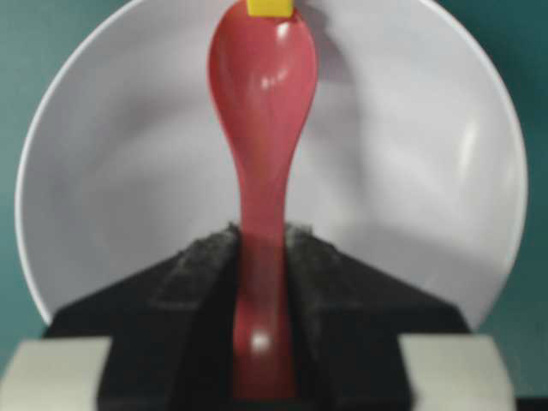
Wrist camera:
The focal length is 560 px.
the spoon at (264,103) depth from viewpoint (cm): 17.0
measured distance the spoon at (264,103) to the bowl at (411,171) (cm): 6.6
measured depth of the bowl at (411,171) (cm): 20.4
